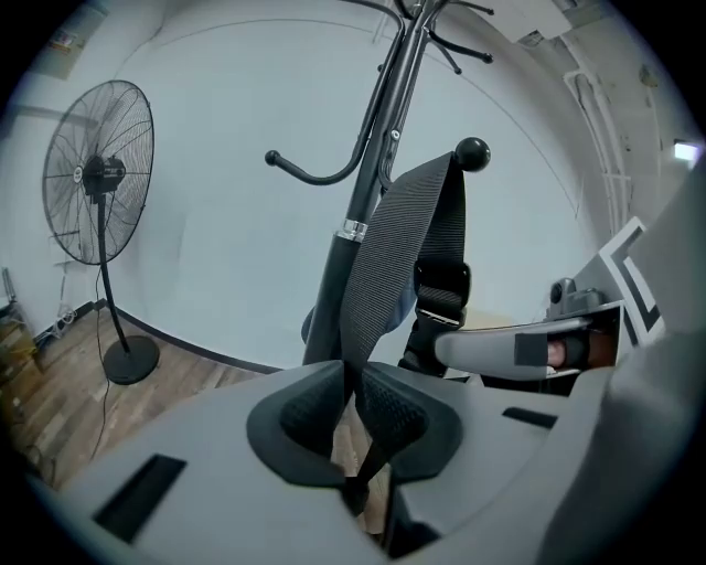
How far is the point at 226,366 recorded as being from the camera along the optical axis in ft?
3.186

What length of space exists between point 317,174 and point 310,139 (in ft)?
0.564

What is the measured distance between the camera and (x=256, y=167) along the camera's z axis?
603 mm

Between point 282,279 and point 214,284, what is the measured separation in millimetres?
409

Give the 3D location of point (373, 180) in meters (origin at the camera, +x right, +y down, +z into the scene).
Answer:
(0.024, -0.117, 0.176)

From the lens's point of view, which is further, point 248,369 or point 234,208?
point 248,369

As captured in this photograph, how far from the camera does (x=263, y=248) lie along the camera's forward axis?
0.730 meters

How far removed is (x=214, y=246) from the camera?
69.4cm

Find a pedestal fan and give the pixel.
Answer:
[97, 178]

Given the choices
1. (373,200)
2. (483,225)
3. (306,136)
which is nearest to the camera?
(373,200)

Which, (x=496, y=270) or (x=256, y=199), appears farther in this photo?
(x=496, y=270)

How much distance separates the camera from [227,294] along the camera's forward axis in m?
0.787

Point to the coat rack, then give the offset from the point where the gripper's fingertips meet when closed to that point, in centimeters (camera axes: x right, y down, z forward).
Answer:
(363,187), offset (0.4, -16.2, 6.7)

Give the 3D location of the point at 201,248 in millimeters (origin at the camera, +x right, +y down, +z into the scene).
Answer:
(-790, -170, 687)

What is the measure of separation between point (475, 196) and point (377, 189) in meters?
1.035

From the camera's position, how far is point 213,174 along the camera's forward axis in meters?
0.577

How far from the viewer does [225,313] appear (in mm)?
831

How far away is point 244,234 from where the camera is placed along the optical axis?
27.42 inches

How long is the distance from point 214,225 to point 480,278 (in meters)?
1.632
